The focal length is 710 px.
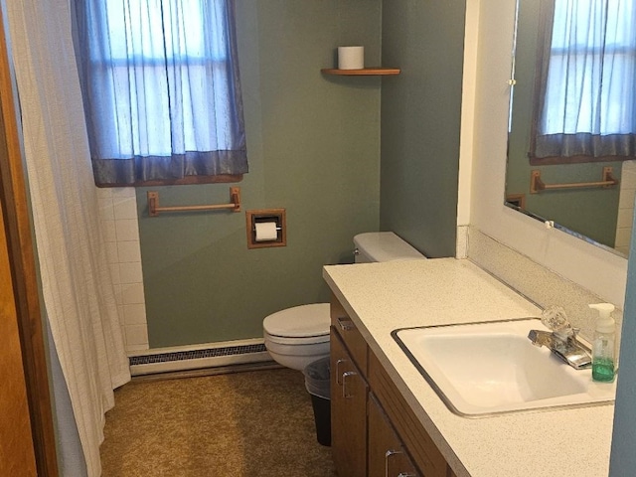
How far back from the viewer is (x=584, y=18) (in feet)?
6.03

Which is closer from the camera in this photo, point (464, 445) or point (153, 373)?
point (464, 445)

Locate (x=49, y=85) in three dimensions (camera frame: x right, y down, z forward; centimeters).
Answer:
(-98, -55, 256)

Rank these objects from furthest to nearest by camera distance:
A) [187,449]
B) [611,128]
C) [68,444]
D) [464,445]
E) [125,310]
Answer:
1. [125,310]
2. [187,449]
3. [68,444]
4. [611,128]
5. [464,445]

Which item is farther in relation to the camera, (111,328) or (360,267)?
(111,328)

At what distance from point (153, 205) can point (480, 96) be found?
5.53ft

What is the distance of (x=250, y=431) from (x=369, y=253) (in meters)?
0.94

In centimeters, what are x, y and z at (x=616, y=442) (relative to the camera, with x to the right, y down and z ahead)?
(36, 25, 86)

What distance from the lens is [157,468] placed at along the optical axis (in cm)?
285

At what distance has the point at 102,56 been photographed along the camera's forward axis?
3.15 m

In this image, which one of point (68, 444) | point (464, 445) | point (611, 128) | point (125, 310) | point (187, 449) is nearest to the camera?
point (464, 445)

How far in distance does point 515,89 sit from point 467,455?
1267 millimetres

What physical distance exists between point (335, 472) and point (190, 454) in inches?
24.2

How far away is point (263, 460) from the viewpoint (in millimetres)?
2877

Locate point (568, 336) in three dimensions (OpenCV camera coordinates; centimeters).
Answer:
(63, 25, 179)

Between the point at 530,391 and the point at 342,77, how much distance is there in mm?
2039

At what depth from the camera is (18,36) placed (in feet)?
7.35

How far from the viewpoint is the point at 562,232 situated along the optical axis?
201 centimetres

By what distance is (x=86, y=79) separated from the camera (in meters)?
3.15

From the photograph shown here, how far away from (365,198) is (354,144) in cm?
28

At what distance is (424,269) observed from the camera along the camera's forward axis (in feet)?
8.31

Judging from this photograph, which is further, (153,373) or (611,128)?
(153,373)

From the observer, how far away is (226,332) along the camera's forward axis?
3.69 m
